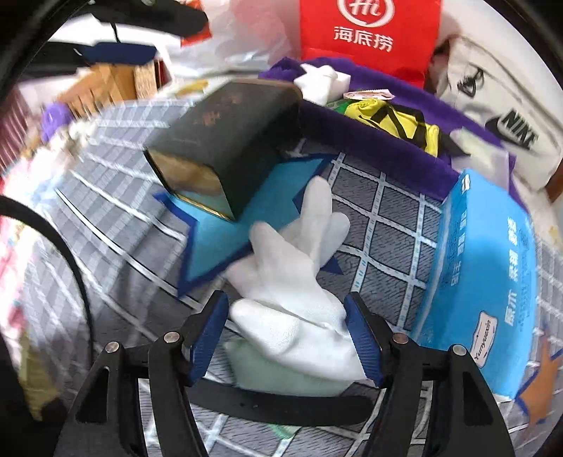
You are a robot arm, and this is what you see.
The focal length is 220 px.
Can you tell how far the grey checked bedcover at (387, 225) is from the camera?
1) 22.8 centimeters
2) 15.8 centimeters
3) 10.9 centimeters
2) 15.8 centimeters
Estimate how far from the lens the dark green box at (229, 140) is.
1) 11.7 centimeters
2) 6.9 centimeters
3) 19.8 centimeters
1) 11.7 centimeters
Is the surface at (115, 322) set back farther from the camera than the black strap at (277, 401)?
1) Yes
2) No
1) Yes
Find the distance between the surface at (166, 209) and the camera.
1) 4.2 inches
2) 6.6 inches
2) 6.6 inches
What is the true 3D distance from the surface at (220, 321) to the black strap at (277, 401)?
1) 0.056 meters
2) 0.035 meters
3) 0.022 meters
1) 0.056 meters
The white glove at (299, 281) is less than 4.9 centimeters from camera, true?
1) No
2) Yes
1) No
